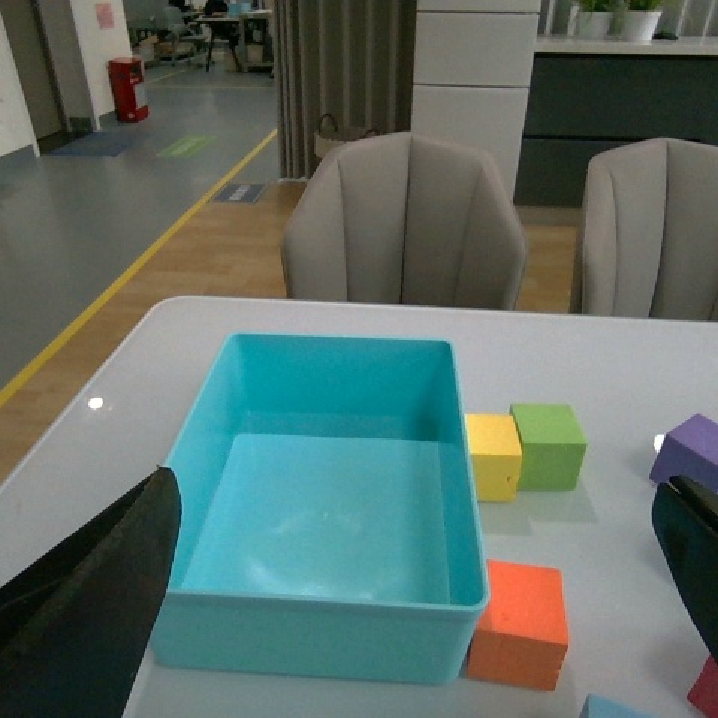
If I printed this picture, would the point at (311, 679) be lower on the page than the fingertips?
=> Yes.
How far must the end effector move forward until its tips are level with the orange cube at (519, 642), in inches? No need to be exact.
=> 7 inches.
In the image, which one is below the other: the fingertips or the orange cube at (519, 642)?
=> The orange cube at (519, 642).
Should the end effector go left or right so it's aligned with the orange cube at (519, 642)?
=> Right.
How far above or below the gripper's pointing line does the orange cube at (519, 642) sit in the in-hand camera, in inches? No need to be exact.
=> Down 11 inches.
